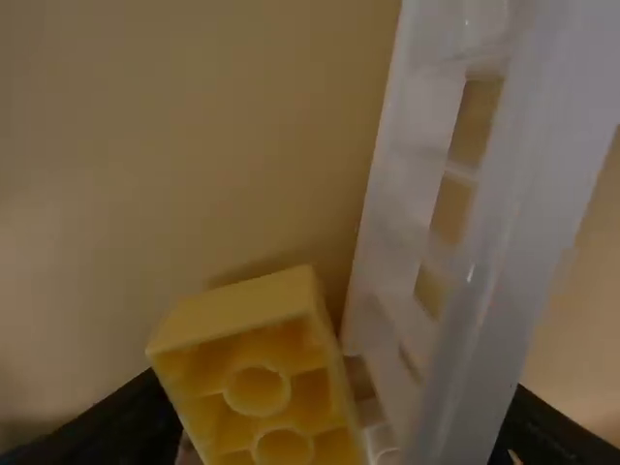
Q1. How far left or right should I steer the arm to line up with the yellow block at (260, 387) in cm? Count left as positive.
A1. 1.1

